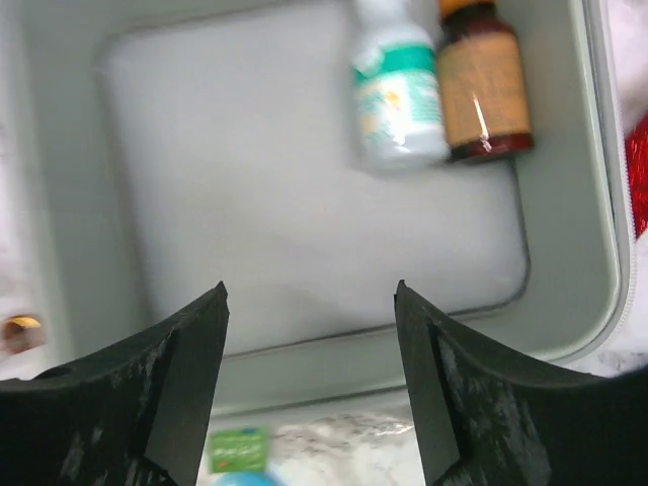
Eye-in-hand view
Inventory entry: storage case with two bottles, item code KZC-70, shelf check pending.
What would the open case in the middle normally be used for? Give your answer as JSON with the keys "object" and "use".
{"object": "open case", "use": "storing and carrying small items"}
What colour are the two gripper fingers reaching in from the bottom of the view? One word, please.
Black
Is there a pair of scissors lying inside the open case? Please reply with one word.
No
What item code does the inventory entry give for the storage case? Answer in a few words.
Item code KZC-70
Give the 3D distance separating the green label located at <397, 96> and the brown bottle located at <484, 86>. No need to be exact.
about 43 millimeters
